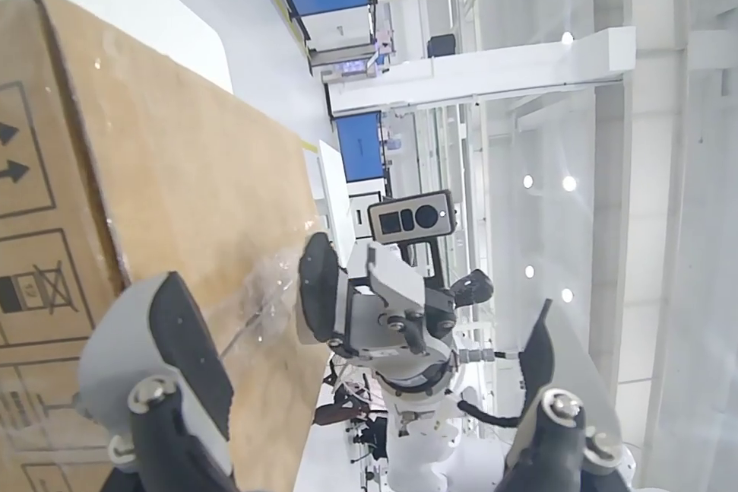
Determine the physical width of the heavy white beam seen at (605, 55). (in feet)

Maybe 2.0 feet.

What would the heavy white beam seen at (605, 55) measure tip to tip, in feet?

Around 12.5 feet, longest side.

